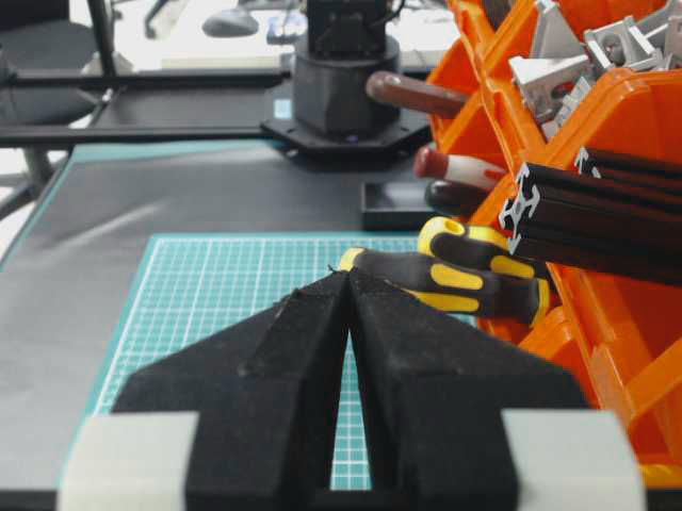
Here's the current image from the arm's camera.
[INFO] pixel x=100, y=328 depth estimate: 20.7in
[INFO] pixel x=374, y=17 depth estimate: 23.5in
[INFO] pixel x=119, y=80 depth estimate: 33.6in
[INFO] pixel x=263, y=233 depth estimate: 23.7in
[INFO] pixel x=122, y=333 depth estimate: 20.4in
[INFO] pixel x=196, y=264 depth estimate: 22.4in
